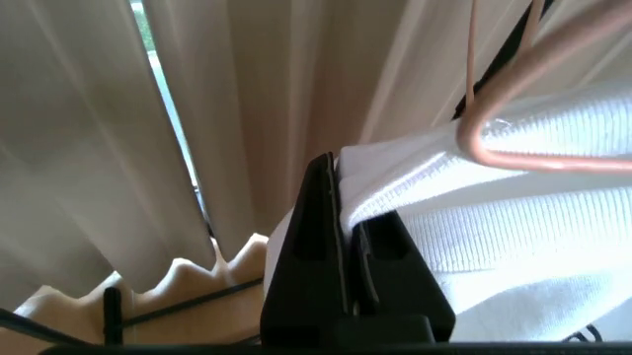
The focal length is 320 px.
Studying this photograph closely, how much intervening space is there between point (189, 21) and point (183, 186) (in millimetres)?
372

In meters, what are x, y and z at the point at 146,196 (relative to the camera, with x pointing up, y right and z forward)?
(-0.042, -0.363, 0.702)

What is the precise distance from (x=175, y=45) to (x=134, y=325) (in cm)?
85.2

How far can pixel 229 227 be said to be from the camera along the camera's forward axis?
0.892m

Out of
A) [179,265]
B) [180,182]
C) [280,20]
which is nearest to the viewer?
[280,20]

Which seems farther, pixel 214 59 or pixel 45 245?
pixel 45 245

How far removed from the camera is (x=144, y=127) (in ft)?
1.772

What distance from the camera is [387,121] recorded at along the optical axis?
753 millimetres

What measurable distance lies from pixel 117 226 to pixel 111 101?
1.175 ft

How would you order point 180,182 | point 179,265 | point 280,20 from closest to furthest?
point 280,20 → point 180,182 → point 179,265

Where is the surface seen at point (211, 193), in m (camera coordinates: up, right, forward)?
(-0.037, -0.226, 0.723)

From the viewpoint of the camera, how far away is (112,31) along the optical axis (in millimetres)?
401

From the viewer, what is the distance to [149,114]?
51.6 cm

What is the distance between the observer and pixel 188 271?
1.042 m

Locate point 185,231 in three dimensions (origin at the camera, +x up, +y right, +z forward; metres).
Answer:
(-0.144, -0.340, 0.857)

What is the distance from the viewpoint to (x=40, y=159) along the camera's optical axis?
0.513 meters

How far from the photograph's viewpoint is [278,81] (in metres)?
0.545

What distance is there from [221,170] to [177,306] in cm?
53.5

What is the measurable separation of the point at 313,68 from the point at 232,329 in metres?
0.789

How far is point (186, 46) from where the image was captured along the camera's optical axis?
43.4 cm

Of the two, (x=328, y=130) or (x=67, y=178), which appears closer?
(x=67, y=178)

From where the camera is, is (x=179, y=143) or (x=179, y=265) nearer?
(x=179, y=143)

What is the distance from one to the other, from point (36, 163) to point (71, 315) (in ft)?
2.062
